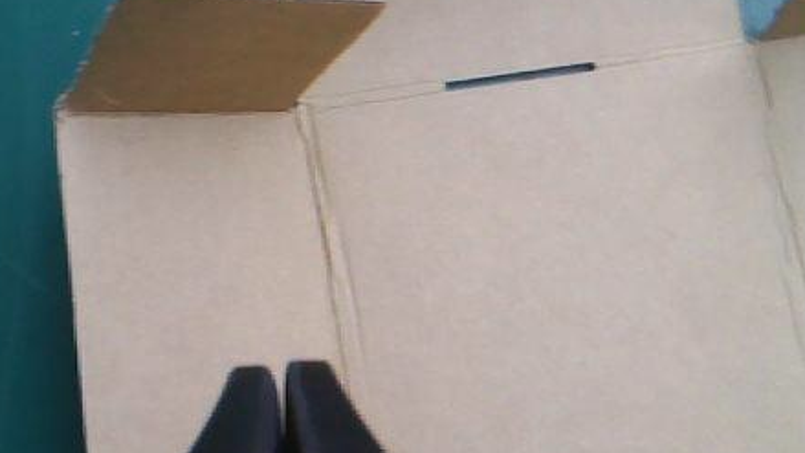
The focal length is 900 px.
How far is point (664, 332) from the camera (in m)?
0.345
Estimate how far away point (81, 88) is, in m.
0.311
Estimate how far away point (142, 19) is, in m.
0.269
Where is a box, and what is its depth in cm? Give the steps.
Location: (490, 191)
Opposite edges: (68, 238), (796, 238)
Apparent size = 796 - 68 = 728 px
True size ≈ 27.3 cm
Depth = focal length × true size / apparent size = 900 × 27.3 / 728 = 33.8 cm
